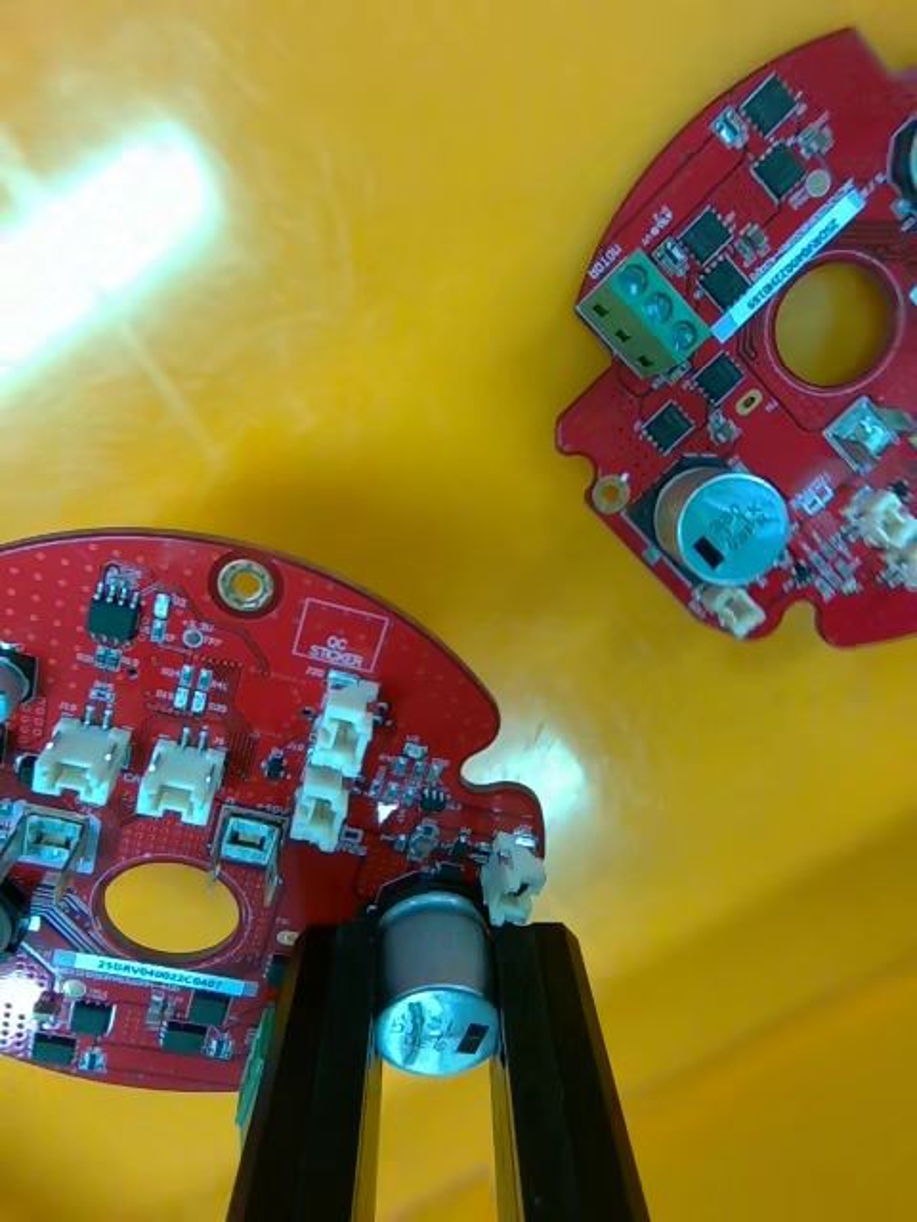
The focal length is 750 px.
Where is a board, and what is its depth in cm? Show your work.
Pixel: (696, 413)
Opposite edges: (736, 86), (736, 634)
Apparent span = 634 − 86 = 548 px
Physical span ≈ 8.2 cm
Distance = focal length × physical span ÷ apparent span = 750 × 8.2 ÷ 548 = 11.2 cm
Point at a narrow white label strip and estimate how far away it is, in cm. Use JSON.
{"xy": [849, 201], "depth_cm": 11.1}
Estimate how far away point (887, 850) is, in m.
0.17
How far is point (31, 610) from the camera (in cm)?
9.2
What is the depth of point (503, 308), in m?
0.12
